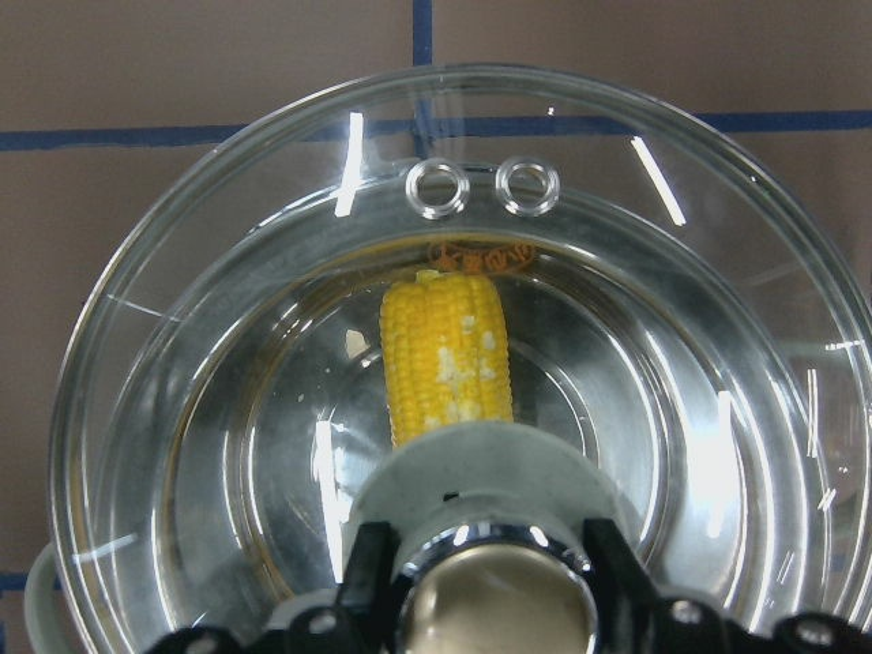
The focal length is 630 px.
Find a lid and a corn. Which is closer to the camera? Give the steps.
Lid: pixel (688, 320), depth: about 21.6 cm
Corn: pixel (443, 326), depth: about 24.2 cm
Compare the depths: 21.6 < 24.2
Closer: lid
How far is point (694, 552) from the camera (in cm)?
27.0
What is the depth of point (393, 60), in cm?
32.8
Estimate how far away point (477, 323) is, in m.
0.24
